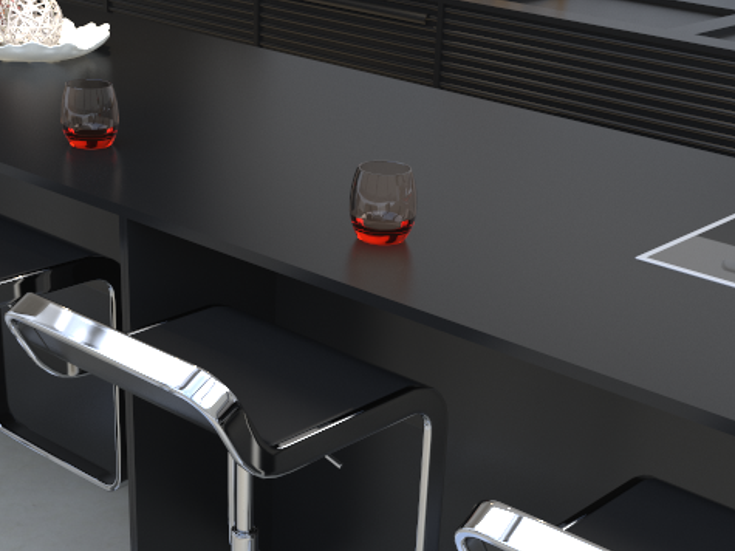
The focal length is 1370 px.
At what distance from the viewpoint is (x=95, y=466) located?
2.47m

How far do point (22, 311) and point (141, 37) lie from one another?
1681mm

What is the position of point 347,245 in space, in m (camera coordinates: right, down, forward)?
(-0.03, -0.04, 1.95)

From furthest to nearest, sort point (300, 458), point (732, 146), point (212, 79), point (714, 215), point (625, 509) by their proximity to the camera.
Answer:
point (732, 146) → point (212, 79) → point (714, 215) → point (300, 458) → point (625, 509)

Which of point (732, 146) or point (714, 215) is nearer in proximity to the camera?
point (714, 215)

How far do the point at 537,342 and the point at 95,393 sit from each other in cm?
141

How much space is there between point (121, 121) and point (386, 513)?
86 cm

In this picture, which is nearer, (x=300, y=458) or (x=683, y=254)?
(x=300, y=458)

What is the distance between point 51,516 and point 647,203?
4.70 ft

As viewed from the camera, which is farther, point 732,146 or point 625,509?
point 732,146

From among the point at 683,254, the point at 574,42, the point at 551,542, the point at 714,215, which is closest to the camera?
the point at 551,542

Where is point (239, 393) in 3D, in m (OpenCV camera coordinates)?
(-0.16, 0.15, 1.74)

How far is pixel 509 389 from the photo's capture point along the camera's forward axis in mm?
2088

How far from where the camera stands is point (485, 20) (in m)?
3.98

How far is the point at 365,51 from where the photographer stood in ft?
14.1

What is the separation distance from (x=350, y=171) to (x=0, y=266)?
0.59 meters

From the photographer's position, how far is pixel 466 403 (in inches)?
84.8

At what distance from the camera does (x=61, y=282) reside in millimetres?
2159

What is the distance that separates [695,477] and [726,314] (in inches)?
10.7

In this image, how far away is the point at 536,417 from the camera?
2.07 meters

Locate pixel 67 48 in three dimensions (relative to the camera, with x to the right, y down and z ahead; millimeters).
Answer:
(-633, -475, 2958)

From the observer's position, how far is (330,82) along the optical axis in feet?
9.59

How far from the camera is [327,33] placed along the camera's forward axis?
4.39 meters
